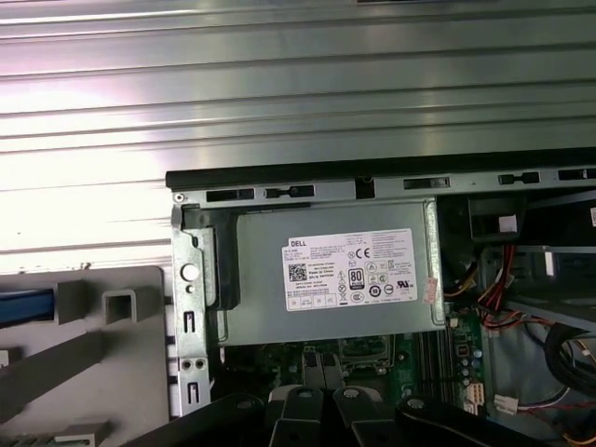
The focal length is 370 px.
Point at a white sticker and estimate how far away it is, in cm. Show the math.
Location: (352, 269)
Edge pixels: (284, 275), (413, 264)
Size in pixels = √((413 - 284)² + (275 - 264)²) = 129 px
True size ≈ 7.6 cm
Distance from the camera = focal length × true size / size in pixels = 370 × 7.6 / 129 = 21.8 cm
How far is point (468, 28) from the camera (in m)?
0.391
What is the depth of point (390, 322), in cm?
21.6
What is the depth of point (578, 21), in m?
0.395
